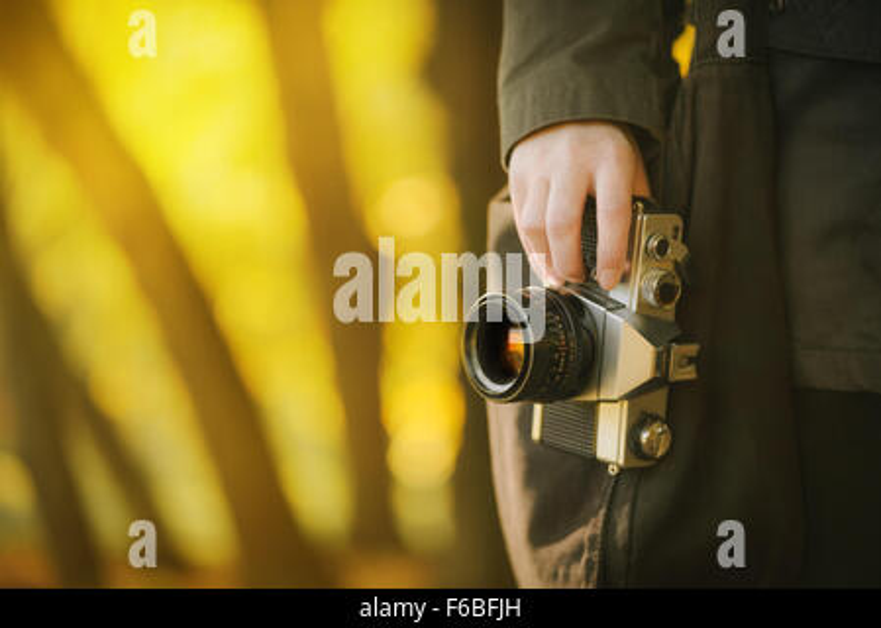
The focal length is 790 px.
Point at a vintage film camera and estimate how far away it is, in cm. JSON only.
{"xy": [593, 348], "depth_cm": 42.4}
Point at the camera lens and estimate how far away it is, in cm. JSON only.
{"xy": [528, 350], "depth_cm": 40.8}
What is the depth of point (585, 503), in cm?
43.9
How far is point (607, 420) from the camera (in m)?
0.422
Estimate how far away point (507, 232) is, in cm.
47.6
